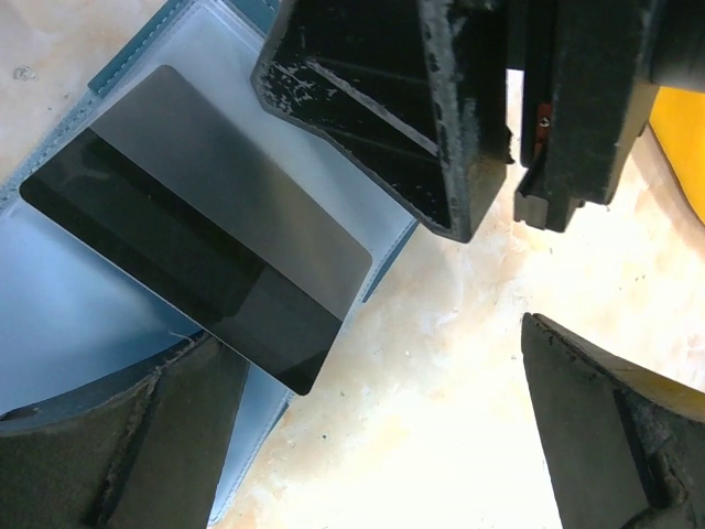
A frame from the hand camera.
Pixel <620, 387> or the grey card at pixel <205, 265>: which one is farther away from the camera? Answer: The grey card at pixel <205, 265> sits farther back.
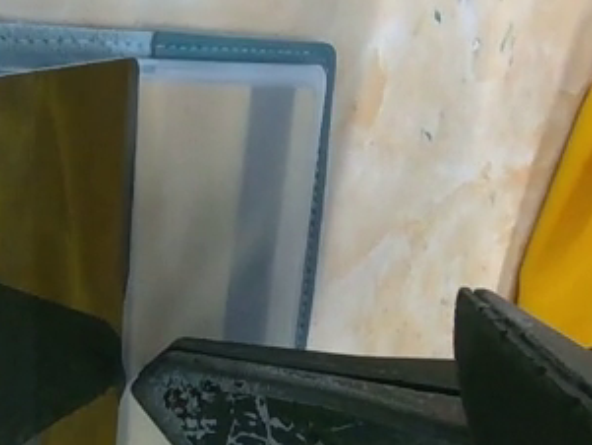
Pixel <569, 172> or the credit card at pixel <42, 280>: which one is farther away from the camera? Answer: Pixel <569, 172> sits farther back.
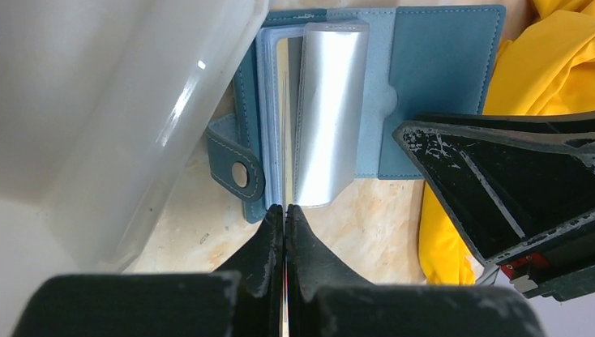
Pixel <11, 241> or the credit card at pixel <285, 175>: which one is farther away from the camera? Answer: The credit card at pixel <285, 175> sits farther back.
